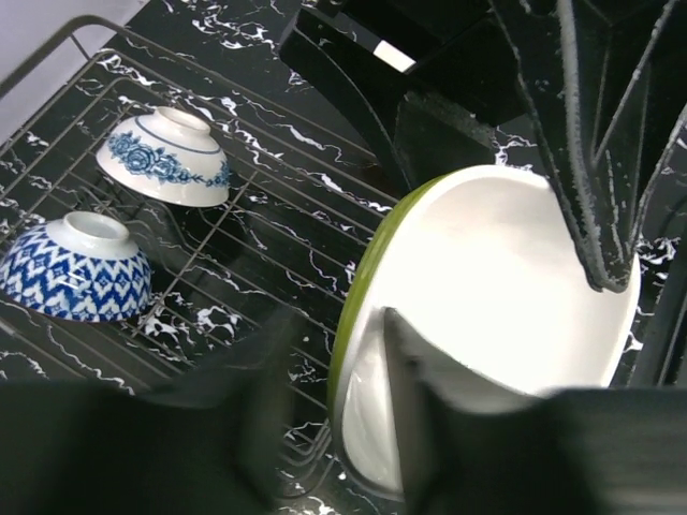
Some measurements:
sideways alignment to the rack @ (284, 244) ... 62mm to the left.
sideways offset of the cream bowl @ (163, 155) from fingertips ... 150mm to the left.
left or right from the fingertips to the blue-patterned bowl @ (77, 267) ... Left.
the blue-patterned bowl @ (77, 267) forward offset from the gripper tips along the gripper's pointing direction ... 118mm.
camera range to the cream bowl @ (163, 155) ... 344mm.
